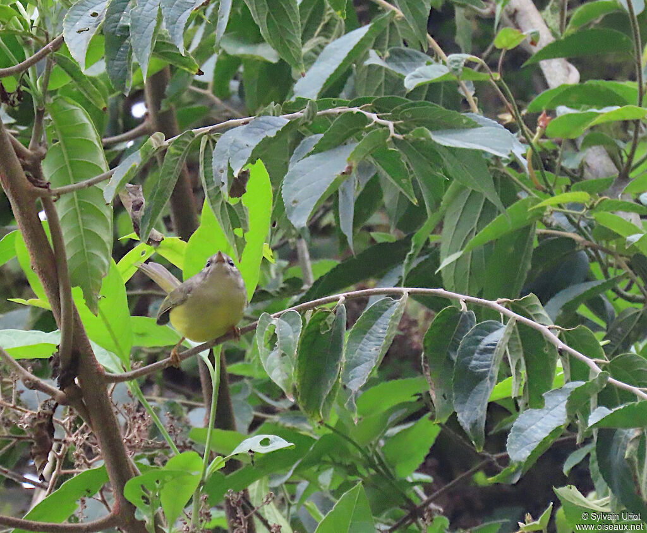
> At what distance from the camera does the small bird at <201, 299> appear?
It's 24.7 in away.
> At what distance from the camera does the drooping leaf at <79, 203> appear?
It's 20.7 in away.
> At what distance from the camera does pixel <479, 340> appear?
It's 21.1 in away.
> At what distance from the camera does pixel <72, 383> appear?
It's 20.3 in away.
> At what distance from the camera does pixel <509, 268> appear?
It's 27.0 in away.
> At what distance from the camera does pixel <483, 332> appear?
It's 21.2 in away.
